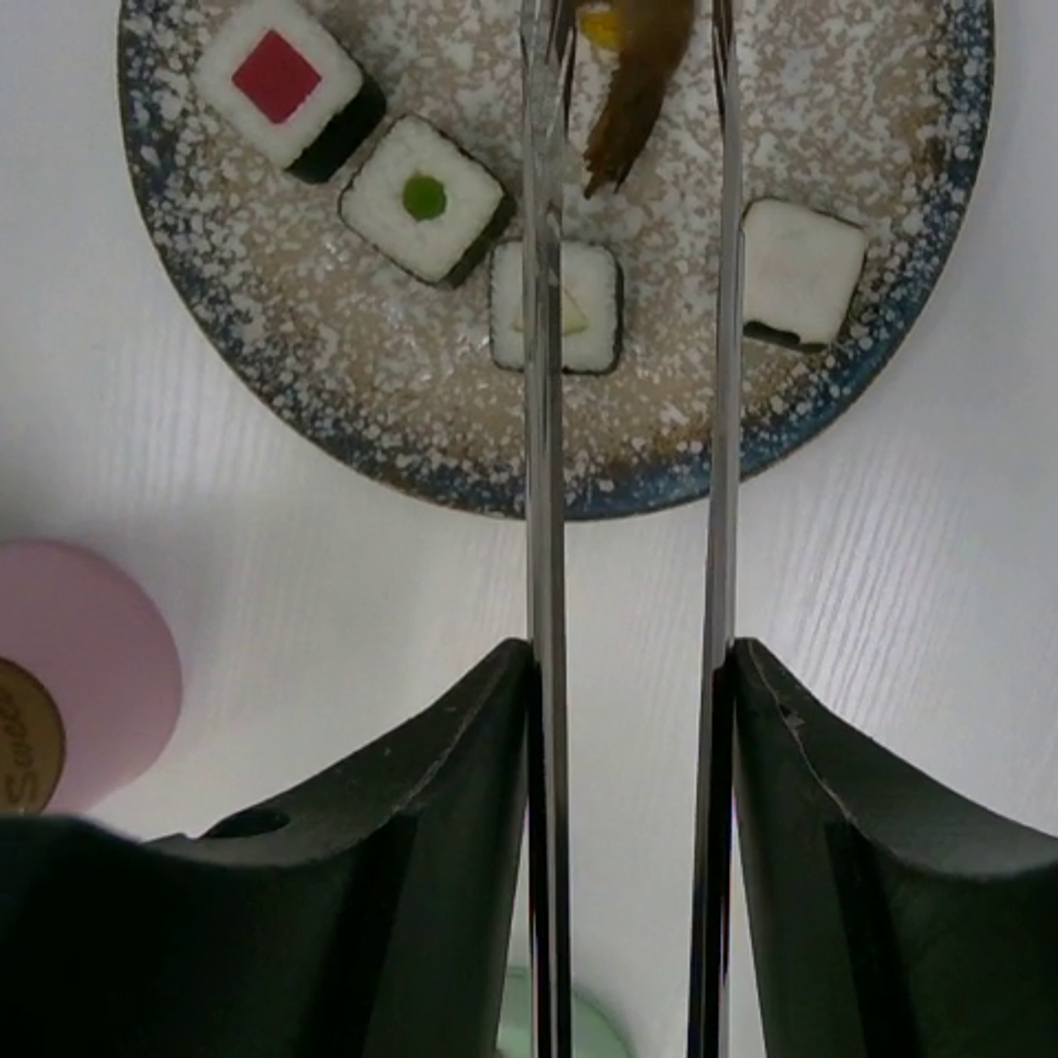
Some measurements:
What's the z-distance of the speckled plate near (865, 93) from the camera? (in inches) Around 10.9 in.
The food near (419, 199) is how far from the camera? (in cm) Somewhere near 26.8 cm.
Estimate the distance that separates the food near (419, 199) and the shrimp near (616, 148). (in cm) I'd say 6.6 cm.
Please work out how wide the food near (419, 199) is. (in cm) About 4.4 cm.
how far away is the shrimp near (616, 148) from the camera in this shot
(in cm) It's roughly 28.2 cm from the lens.
